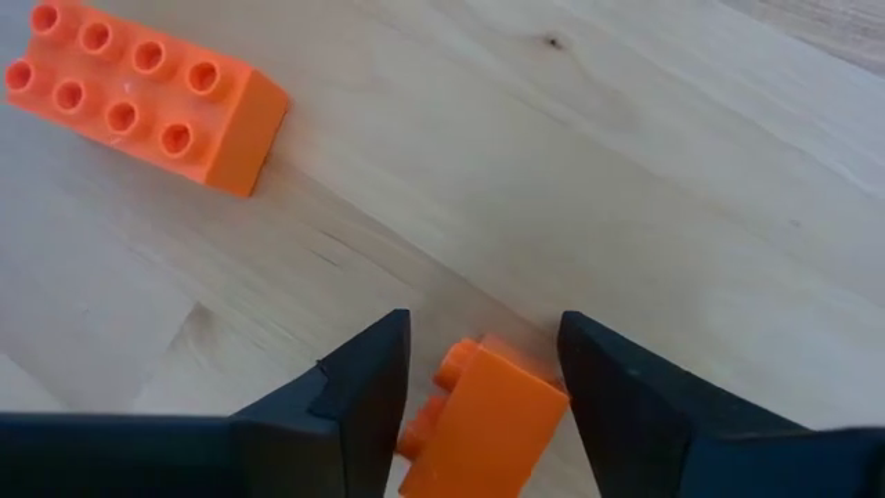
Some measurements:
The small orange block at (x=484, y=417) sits 0.029 m from the gripper's fingertips.
